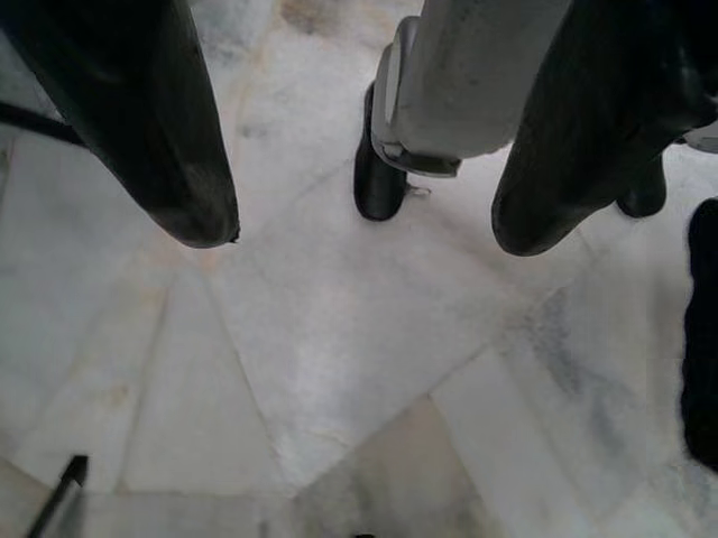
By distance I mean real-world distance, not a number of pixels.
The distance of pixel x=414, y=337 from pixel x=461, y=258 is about 5.0 in.
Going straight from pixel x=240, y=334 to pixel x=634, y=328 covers 21.3 in.
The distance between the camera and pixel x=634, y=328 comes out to 24.2 in.
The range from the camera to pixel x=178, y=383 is 23.7 in.
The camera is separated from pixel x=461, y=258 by 24.2 in.
